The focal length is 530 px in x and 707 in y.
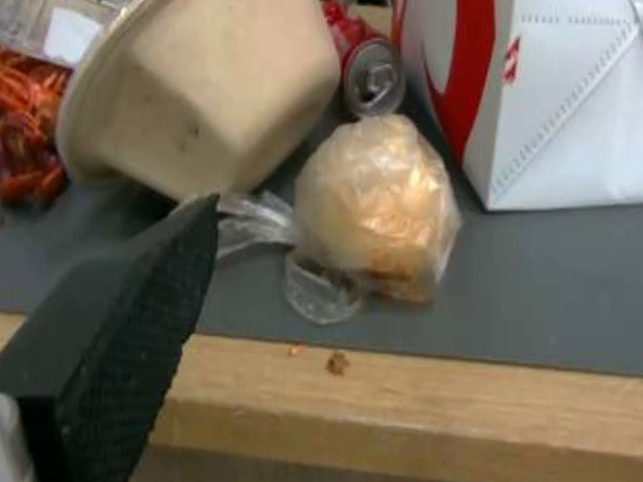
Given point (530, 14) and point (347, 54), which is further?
point (347, 54)

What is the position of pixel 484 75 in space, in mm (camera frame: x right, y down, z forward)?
(104, -79, 322)

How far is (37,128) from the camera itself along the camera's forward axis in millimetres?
363

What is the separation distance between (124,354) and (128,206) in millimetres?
275

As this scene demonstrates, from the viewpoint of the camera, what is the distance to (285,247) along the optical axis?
12.19 inches

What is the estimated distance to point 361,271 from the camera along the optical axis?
262 mm

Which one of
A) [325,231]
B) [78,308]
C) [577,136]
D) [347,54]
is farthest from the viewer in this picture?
[347,54]

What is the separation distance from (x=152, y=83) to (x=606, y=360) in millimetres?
236

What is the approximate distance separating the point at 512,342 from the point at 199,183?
172mm

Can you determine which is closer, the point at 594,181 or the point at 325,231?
the point at 325,231

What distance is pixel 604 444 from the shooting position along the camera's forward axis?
0.664 feet

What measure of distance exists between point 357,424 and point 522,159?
0.596 ft

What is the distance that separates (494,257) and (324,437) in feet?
0.451

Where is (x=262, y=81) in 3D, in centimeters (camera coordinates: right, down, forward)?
(-3.1, -6.3, 28.1)

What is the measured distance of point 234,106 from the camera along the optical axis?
0.894ft

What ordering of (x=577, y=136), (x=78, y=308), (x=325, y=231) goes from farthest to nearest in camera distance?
(x=577, y=136) → (x=325, y=231) → (x=78, y=308)

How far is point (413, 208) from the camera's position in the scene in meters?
0.252

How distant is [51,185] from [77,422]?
0.292 meters

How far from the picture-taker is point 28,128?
0.363 m

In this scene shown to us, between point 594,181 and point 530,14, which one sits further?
point 594,181

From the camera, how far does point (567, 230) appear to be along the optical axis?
12.73 inches

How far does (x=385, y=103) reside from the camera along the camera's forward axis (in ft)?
1.448

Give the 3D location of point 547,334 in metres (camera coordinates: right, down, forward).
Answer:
(0.111, 0.035, 0.251)
